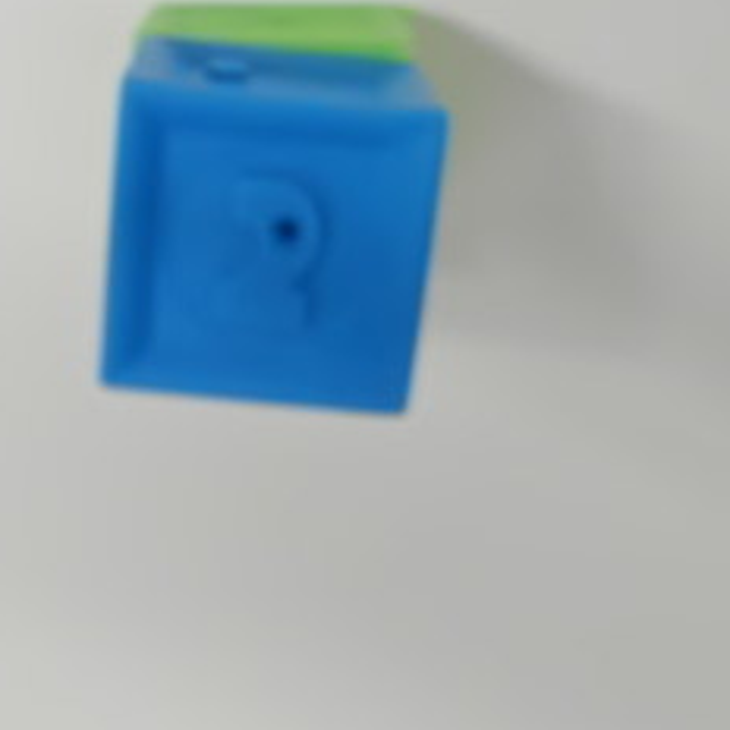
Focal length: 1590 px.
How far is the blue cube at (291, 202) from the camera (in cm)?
26.1
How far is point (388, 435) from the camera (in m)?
0.386
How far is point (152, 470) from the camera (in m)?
0.389
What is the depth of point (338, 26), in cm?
32.7
